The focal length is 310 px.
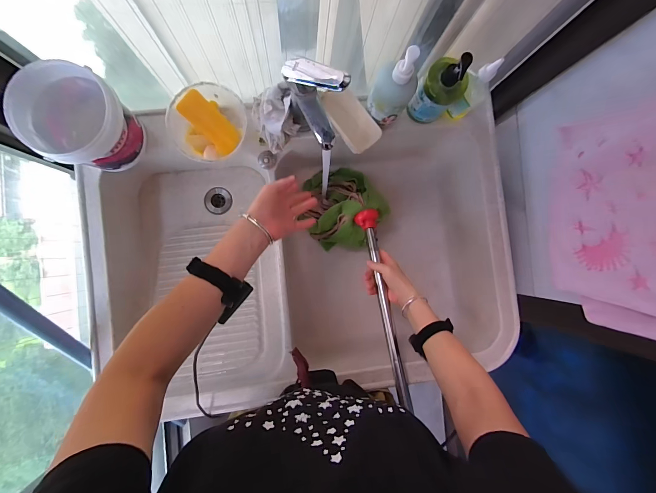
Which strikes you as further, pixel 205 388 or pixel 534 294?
pixel 534 294

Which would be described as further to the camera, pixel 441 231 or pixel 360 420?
pixel 441 231

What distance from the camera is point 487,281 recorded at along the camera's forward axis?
2.210 ft

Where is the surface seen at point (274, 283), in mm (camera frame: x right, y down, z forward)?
(-119, 81, 681)

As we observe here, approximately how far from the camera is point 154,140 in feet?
1.983

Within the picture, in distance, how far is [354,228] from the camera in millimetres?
725

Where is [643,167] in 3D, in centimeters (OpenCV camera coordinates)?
(44.4, -11.1, 43.0)

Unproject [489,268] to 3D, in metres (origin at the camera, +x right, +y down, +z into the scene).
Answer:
(0.349, 0.048, 0.660)

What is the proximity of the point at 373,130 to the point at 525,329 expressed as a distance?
1.198m

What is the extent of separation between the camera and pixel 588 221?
20.35 inches

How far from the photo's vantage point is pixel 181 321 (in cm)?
34.3

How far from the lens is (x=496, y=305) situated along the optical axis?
65.3cm

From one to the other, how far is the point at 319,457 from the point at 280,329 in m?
0.420

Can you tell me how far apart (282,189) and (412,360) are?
43.1cm

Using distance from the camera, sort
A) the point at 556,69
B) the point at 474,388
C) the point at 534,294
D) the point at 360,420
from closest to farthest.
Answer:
the point at 360,420
the point at 474,388
the point at 556,69
the point at 534,294

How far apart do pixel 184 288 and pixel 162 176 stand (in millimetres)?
466

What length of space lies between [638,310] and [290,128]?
639mm

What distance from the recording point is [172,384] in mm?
576

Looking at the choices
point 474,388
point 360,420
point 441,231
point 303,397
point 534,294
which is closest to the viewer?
point 360,420

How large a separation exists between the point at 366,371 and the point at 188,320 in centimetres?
42.7

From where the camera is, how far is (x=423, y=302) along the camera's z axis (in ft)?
1.895

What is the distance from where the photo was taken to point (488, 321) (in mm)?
687

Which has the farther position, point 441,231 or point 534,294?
point 441,231
